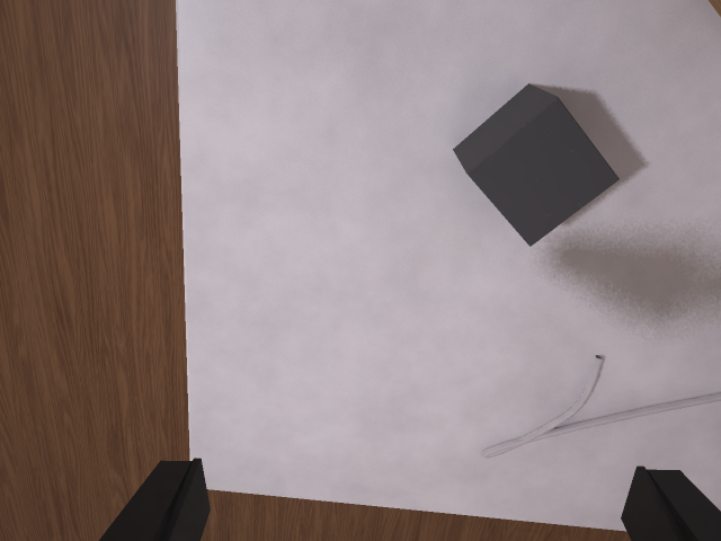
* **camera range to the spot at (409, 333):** 369 mm.
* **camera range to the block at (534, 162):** 263 mm.
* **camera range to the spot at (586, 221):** 332 mm.
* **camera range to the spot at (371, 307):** 361 mm.
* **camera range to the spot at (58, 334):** 1381 mm.
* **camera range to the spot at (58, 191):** 1216 mm.
